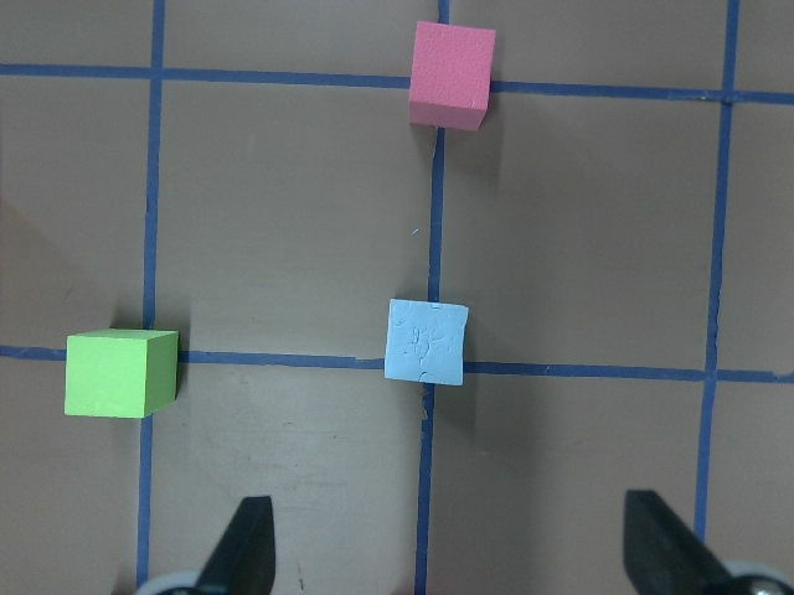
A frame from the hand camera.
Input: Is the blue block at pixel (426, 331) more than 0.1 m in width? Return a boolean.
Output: false
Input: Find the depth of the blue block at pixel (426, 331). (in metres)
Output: 0.429 m
